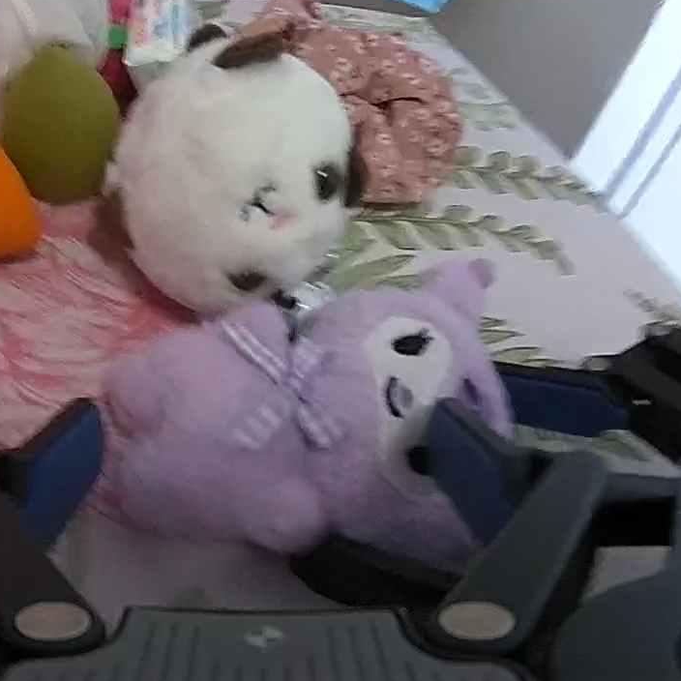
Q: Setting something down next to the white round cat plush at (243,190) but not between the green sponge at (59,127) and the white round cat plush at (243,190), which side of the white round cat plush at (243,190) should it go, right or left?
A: right
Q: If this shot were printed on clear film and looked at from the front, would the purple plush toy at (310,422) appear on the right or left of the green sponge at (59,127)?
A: right
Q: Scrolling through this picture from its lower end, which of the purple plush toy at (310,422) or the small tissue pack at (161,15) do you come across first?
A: the purple plush toy
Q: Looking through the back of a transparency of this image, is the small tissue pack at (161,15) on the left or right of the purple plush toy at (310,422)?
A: right
